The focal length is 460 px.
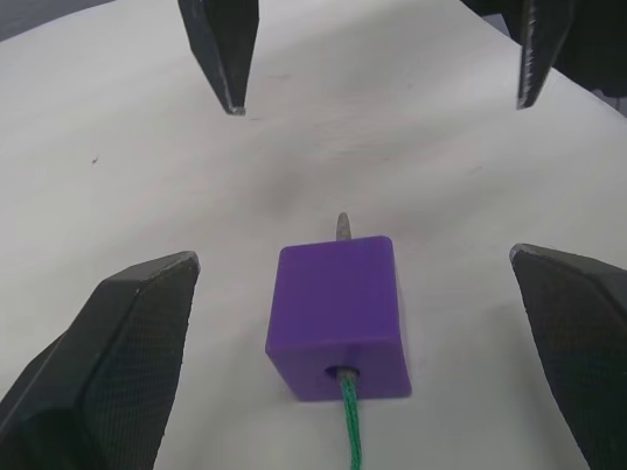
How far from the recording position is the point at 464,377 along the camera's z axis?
4.22 inches

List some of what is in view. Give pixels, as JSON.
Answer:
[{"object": "green lace", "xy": [352, 439]}]

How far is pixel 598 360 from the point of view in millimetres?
71

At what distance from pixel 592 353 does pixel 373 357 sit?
39 millimetres

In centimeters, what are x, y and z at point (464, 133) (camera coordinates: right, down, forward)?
(5.5, -3.7, 16.8)

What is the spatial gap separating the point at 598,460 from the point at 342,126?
5.61 inches

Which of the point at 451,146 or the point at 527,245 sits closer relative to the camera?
the point at 527,245

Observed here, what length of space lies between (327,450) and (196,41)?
0.099 m

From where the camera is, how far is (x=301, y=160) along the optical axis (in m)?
0.177

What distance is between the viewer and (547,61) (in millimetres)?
94

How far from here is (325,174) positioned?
0.553 feet

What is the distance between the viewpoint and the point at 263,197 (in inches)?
6.56

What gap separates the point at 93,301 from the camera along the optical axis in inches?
2.86

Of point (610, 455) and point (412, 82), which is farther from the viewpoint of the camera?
point (412, 82)

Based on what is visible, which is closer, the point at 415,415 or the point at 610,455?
the point at 610,455

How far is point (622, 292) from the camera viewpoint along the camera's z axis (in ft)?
0.228

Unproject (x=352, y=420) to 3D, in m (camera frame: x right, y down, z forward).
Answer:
(0.009, 0.041, 0.103)

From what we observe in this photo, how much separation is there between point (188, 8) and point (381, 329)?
82 millimetres
